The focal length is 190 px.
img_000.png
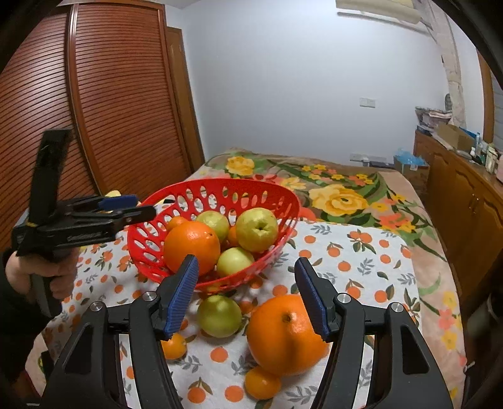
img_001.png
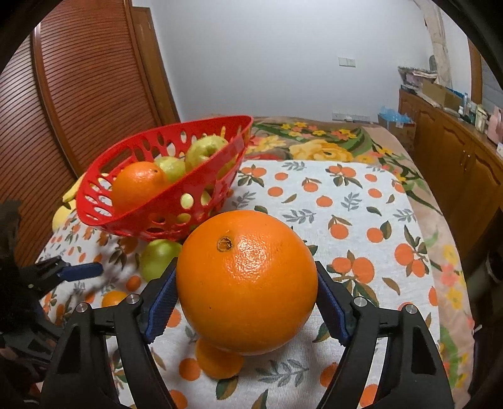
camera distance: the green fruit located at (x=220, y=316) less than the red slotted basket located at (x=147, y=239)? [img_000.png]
yes
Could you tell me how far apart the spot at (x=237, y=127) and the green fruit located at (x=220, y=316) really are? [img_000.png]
about 2.24 metres
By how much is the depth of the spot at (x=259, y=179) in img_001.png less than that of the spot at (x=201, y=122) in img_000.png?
1.97 metres
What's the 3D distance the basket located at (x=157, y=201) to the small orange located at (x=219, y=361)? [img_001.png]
about 0.11 metres
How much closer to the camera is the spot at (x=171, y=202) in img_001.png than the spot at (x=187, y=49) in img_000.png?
1.56 metres
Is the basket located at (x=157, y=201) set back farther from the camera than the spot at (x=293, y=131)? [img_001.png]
no
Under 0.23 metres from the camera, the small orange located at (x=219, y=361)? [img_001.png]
yes
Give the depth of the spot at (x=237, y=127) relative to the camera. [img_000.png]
about 2.14 metres
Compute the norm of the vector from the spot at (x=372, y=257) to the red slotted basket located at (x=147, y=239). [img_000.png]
about 0.36 metres
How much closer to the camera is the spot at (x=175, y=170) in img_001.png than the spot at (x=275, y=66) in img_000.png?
1.32 metres
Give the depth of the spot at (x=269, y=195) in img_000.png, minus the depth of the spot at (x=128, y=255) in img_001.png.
0.10 metres
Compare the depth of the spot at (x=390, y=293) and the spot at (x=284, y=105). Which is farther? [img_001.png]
the spot at (x=284, y=105)
